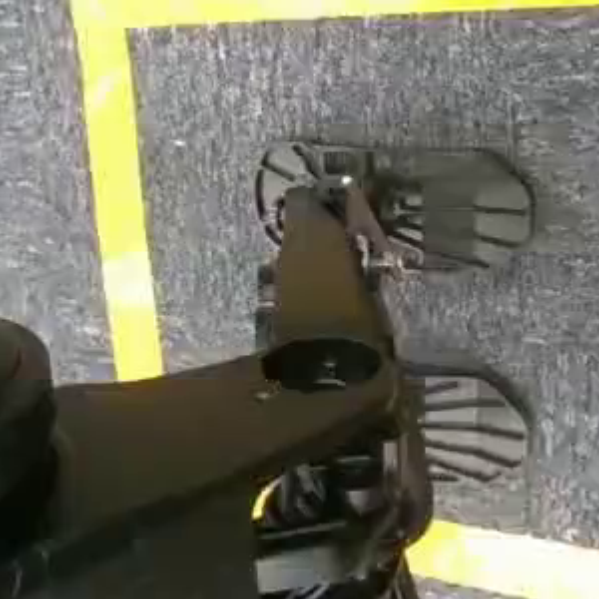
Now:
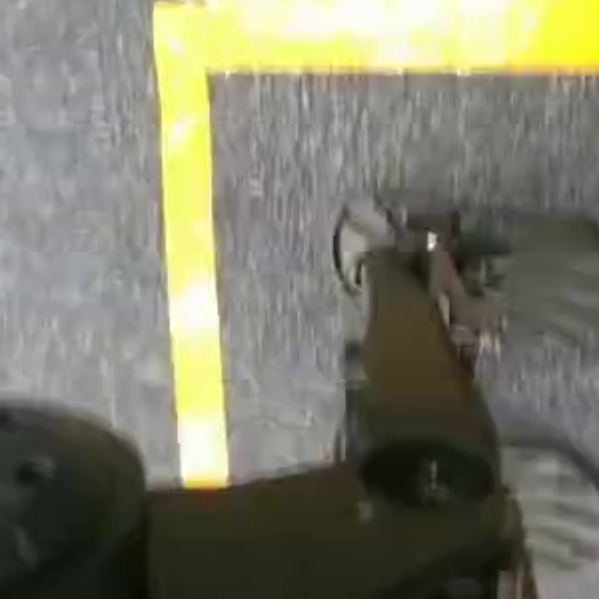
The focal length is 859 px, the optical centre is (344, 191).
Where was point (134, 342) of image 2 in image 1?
[71, 305]
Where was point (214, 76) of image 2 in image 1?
[133, 34]
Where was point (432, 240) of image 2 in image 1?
[347, 179]
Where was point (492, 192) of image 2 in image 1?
[403, 133]
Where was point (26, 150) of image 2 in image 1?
out of view
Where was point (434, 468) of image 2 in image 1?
[332, 365]
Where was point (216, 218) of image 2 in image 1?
[143, 175]
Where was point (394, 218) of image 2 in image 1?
[311, 162]
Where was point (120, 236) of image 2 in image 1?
[50, 200]
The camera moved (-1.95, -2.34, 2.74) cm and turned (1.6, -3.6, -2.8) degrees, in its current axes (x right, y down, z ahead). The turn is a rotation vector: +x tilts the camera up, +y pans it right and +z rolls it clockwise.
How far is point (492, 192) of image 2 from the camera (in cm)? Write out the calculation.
In image 1: (403, 133)
Lens distortion: small
Corrected for the turn = (403, 133) rotated by (-1.6, 3.6, 2.8) degrees = (460, 161)
Shift in x = 460 - 492 = -32 px
Pixels from centre = 460 - 344 = 116 px
Depth = (focal length * move right - pixels from centre * move ahead) / shift = (859 * (-1.95) - 116 * 2.74) / (-32) = (-1675.05 - 317.84) / (-32) = -1992.89 / (-32) = 62.3 cm
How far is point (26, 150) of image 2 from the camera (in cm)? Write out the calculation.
In image 1: out of view, so can't triangulate
Depth by eye ≈ 85.5 cm
